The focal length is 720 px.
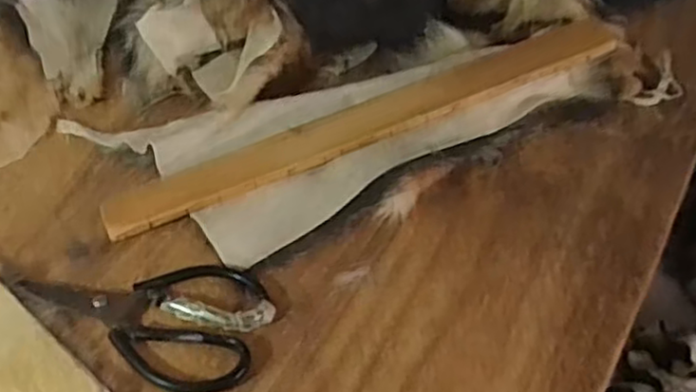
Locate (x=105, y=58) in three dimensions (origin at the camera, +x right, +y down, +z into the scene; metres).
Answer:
(-0.262, -0.148, 0.772)

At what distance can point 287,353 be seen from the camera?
1.780 feet

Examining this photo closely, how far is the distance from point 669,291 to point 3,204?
150.2cm

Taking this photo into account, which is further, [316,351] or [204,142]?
[204,142]

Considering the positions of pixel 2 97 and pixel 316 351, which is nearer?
pixel 316 351

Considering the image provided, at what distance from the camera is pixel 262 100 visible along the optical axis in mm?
735

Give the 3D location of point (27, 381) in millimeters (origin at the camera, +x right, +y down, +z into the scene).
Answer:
(-237, 136, 501)

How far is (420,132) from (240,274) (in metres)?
0.207

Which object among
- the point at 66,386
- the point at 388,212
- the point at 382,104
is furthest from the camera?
the point at 382,104

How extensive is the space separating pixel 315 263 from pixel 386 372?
0.373 feet

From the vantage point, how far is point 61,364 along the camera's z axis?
0.510 m

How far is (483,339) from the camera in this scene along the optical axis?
561mm

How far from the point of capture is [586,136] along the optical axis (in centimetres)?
71.2

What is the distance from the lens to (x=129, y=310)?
0.560m

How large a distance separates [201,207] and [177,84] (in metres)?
0.161

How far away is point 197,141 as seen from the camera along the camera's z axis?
0.673 metres

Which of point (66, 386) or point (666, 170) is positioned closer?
point (66, 386)

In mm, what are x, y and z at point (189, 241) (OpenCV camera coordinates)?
(-139, 40, 619)

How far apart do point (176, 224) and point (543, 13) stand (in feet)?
1.440

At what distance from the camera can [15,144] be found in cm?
68.2

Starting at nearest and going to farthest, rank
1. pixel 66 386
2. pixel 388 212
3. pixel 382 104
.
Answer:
1. pixel 66 386
2. pixel 388 212
3. pixel 382 104

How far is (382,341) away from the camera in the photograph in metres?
0.554

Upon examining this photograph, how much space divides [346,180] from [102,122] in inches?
10.40
